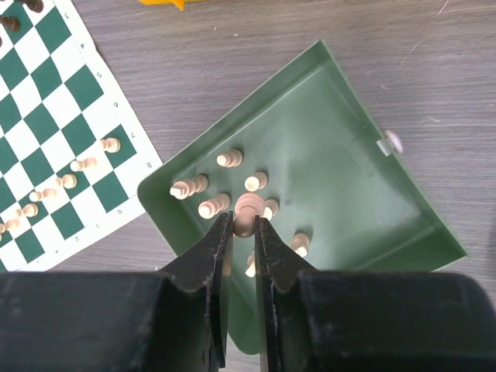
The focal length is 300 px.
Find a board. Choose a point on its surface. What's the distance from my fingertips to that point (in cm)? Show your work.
Where the fingertips would meet: at (243, 222), depth ≈ 14.9 cm
Board: at (46, 117), depth ≈ 34.7 cm
Forward = object depth - fingertip depth = 34.7 - 14.9 = 19.8 cm
Right of the fingertips ≈ -23.1 cm
Down from the fingertips ≈ -9.7 cm
Distance = sqrt(forward^2 + right^2 + down^2) = sqrt(19.8^2 + (-23.1)^2 + (-9.7)^2) = 31.9 cm
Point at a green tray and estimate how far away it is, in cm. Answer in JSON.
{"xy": [364, 186], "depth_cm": 27.3}
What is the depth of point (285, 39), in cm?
27.2
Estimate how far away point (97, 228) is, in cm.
35.2
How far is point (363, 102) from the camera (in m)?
0.26
